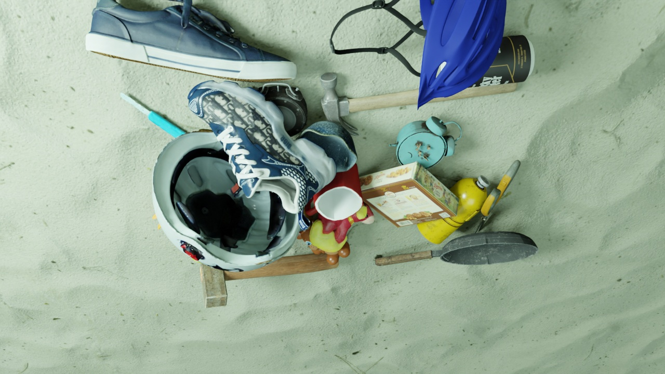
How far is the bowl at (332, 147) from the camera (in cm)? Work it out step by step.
Edge pixels: (312, 124), (355, 164)
Real span ≈ 10.1 cm
Apparent span = √((355 - 312)² + (164 - 124)²) = 59 px
Focal length ≈ 480 px
Depth = focal length · real span / apparent span = 480 · 10.1 / 59 = 82.2 cm
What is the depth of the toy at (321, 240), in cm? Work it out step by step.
Edge pixels: (305, 230), (346, 257)
Real span ≈ 10.3 cm
Apparent span = √((346 - 305)² + (257 - 230)²) = 49 px
Depth = focal length · real span / apparent span = 480 · 10.3 / 49 = 100.9 cm
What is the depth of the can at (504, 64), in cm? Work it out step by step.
Edge pixels: (471, 86), (531, 42)
Real span ≈ 11.6 cm
Apparent span = √((531 - 471)² + (86 - 42)²) = 74 px
Depth = focal length · real span / apparent span = 480 · 11.6 / 74 = 75.2 cm
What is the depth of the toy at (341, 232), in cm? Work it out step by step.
Edge pixels: (365, 204), (323, 252)
Real span ≈ 12.5 cm
Apparent span = √((365 - 323)² + (252 - 204)²) = 64 px
Depth = focal length · real span / apparent span = 480 · 12.5 / 64 = 93.8 cm
